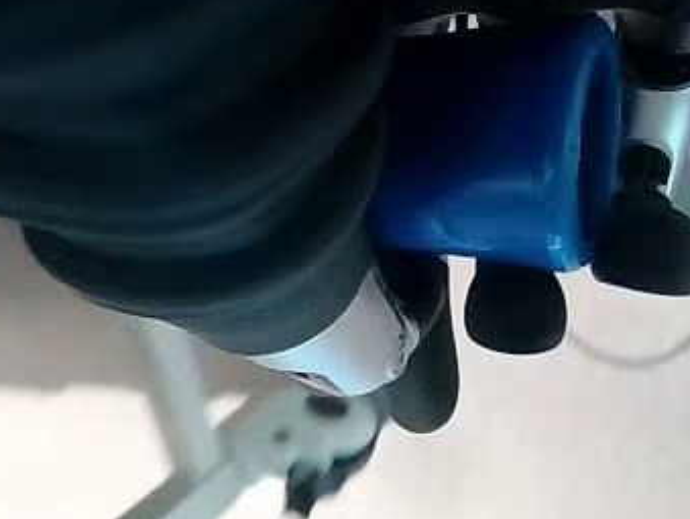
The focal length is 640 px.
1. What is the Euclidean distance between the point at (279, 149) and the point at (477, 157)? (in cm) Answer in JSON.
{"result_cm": 3.7}
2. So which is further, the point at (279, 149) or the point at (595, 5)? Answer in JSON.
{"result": "point at (595, 5)"}
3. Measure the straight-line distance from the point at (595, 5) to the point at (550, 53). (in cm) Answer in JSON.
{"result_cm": 1.1}
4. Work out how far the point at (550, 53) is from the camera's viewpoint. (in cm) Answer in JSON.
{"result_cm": 9.3}
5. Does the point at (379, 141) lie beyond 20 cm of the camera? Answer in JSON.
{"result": false}
